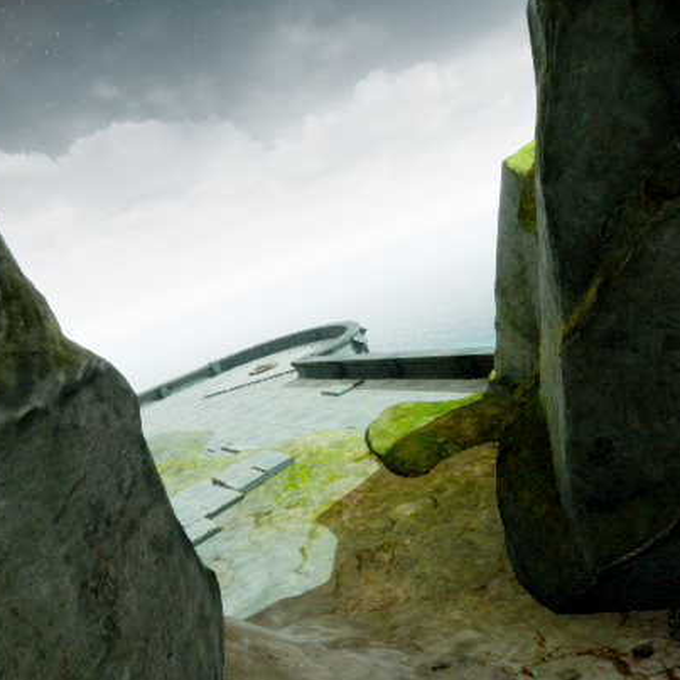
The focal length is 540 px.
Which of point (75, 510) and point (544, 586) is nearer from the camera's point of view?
point (75, 510)

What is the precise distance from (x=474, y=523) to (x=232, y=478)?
6992 millimetres

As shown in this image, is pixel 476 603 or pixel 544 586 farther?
pixel 476 603

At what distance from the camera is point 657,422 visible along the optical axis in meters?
4.84

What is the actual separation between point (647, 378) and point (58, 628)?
4898mm

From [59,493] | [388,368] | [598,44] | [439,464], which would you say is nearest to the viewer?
[59,493]

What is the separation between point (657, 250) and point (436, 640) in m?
4.63

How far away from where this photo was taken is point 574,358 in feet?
17.0

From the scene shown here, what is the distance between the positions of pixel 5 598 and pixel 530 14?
6.92 metres

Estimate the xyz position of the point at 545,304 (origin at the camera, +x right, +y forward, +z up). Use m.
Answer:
(2.58, 6.65, 0.44)

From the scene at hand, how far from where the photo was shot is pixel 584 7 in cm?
485

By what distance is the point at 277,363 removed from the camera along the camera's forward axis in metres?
31.3

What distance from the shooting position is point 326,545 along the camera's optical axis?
30.1 ft

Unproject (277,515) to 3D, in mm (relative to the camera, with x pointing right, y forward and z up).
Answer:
(-1244, 10994, -3575)

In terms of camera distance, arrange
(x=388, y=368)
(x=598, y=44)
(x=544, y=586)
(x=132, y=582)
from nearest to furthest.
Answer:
(x=132, y=582), (x=598, y=44), (x=544, y=586), (x=388, y=368)

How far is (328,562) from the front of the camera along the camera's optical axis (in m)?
8.65

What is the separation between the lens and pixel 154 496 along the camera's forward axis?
2388mm

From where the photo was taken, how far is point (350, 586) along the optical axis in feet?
25.7

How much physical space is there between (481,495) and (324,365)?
50.3 ft

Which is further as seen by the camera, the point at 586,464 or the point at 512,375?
the point at 512,375

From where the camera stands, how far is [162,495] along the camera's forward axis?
8.16ft

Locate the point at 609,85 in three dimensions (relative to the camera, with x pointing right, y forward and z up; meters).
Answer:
(2.42, 4.77, 2.27)

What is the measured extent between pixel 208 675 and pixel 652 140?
524 cm
